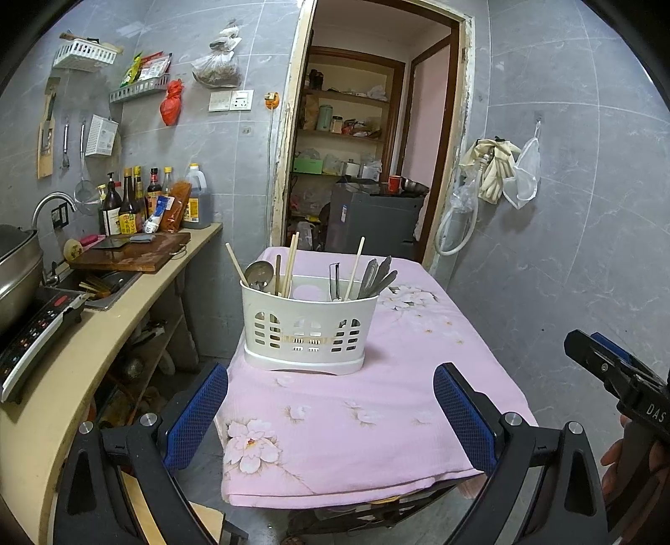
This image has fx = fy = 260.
Input: Is the pink cloth at (x=356, y=419) farther from the camera than the spoon at (x=258, y=273), or is it the other way around?
Output: the spoon
Input: Estimate the distance between the camera and the white caddy at (x=308, y=325). Answer in inches.
Output: about 13.1 inches
Input: At what distance from the camera does the spot at pixel (x=310, y=344) appear? Answer in inches.
Output: about 13.6 inches
Input: Taking depth into account, what's the distance between the white caddy at (x=308, y=325) and the pink cloth at (x=356, y=419)? Answer in inches.
Output: about 5.3 inches
Input: Between the spot at pixel (x=495, y=330) and the spot at pixel (x=409, y=483), which is further from where the shot was taken?
Output: the spot at pixel (x=495, y=330)
Input: For this image, is the spot at pixel (x=210, y=221) less than 80 inches away from the camera?
Output: yes
Input: Quick one: the spot at pixel (x=284, y=240) or the spot at pixel (x=199, y=176), which is farther out from the camera?
Output: the spot at pixel (x=284, y=240)
